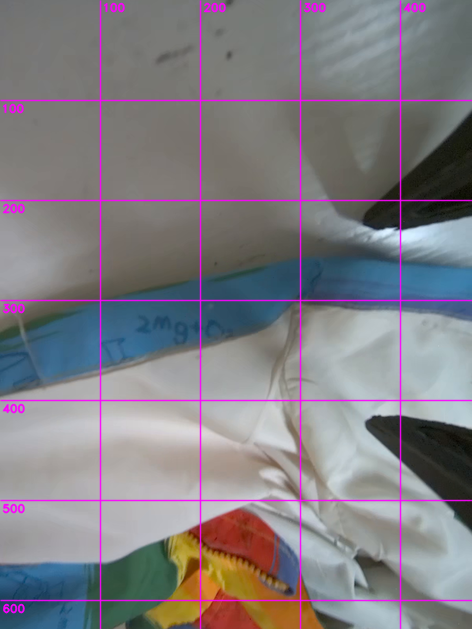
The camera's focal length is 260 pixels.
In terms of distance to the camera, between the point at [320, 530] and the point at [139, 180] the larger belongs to the point at [320, 530].
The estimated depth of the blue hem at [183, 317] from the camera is 3 in.
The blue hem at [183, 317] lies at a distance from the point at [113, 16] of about 3 in.
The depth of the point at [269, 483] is 5 in.
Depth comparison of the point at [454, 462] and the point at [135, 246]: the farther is the point at [135, 246].
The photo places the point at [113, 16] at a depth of 3 in.
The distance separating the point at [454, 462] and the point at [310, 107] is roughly 4 in.
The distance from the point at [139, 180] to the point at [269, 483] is 6 in.
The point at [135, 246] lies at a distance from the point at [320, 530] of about 8 in.
